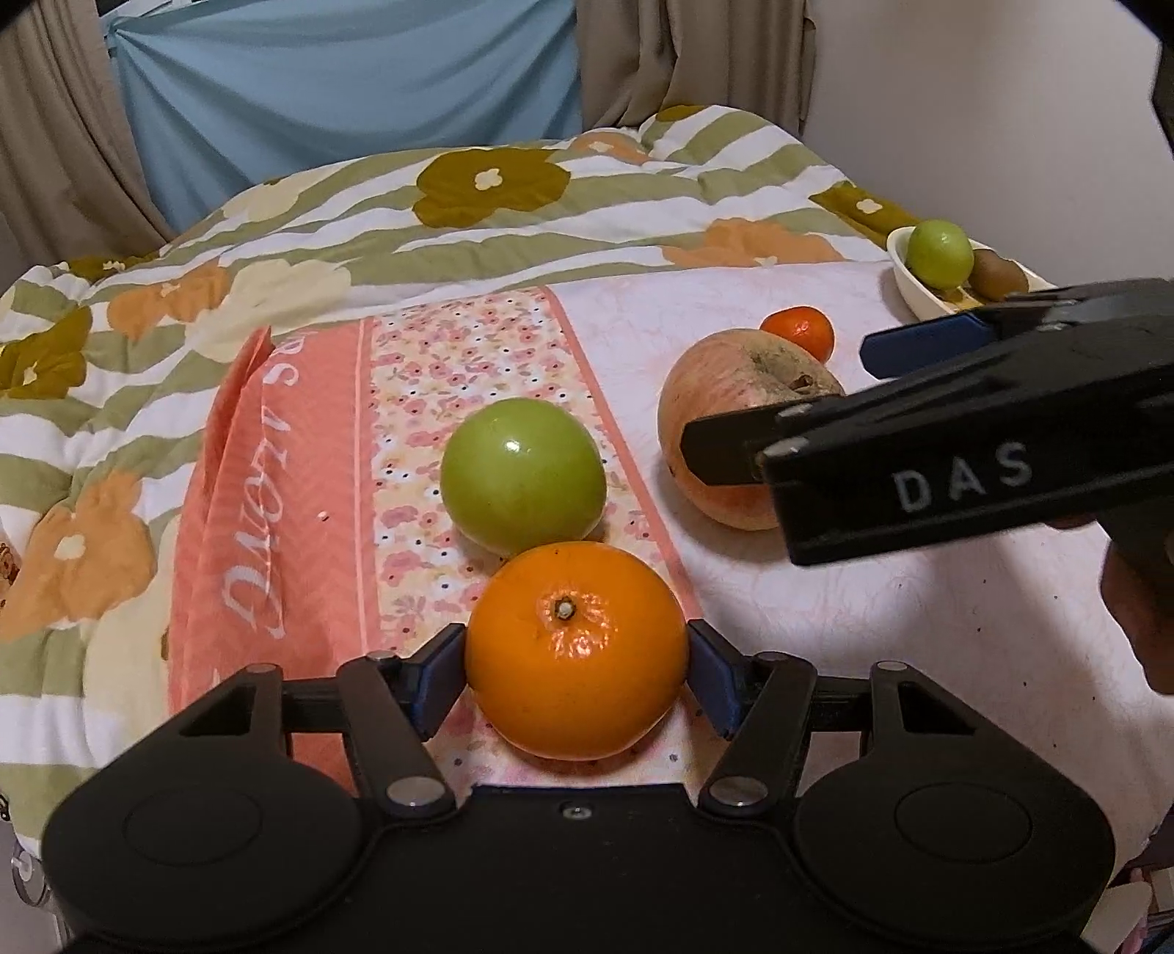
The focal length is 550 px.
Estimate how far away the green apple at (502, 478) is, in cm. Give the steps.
Physical size ≈ 5.4 cm
Edges: (441, 494), (600, 455)
Apparent size = sqrt((600 - 441)^2 + (494 - 455)^2) = 164 px
Distance = focal length * physical size / apparent size = 550 * 5.4 / 164 = 18.1 cm
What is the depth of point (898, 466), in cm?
7.6
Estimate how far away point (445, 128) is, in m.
1.126
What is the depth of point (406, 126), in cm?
108.5
